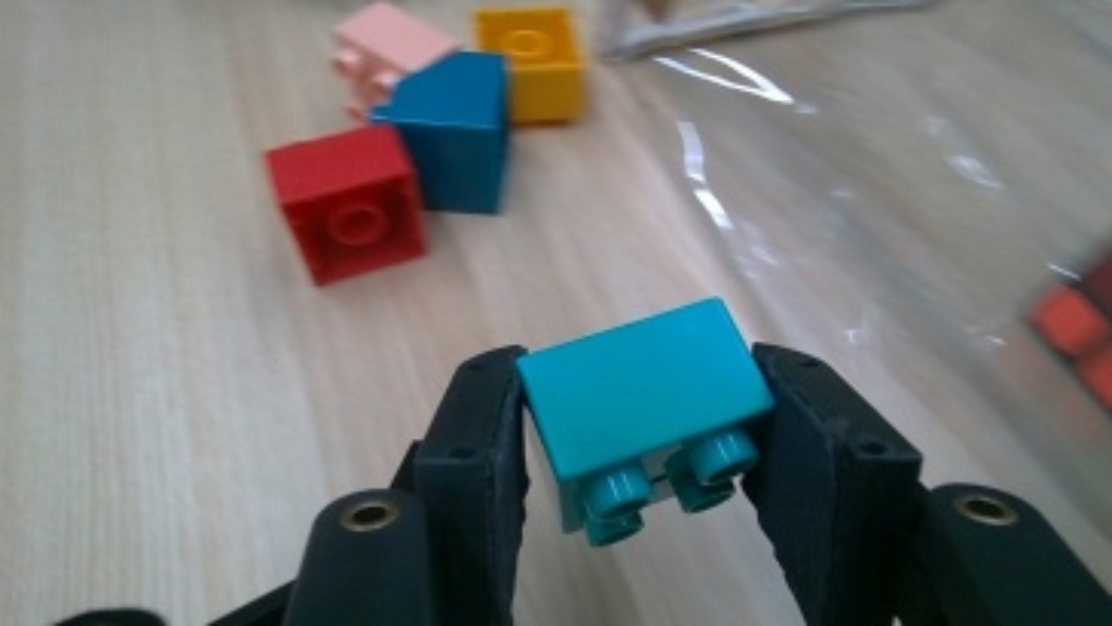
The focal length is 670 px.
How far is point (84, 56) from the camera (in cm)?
22.2
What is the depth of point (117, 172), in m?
0.20
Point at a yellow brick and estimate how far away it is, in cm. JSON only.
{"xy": [526, 35], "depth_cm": 20.6}
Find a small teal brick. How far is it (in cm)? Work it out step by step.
Pixel: (649, 392)
Edges: (551, 454), (764, 389)
Span in pixels = √((764 - 551)² + (454 - 389)²) = 223 px
Real span ≈ 2.7 cm
Depth = focal length × real span / span in pixels = 670 × 2.7 / 223 = 8.1 cm
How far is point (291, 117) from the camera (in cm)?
21.2
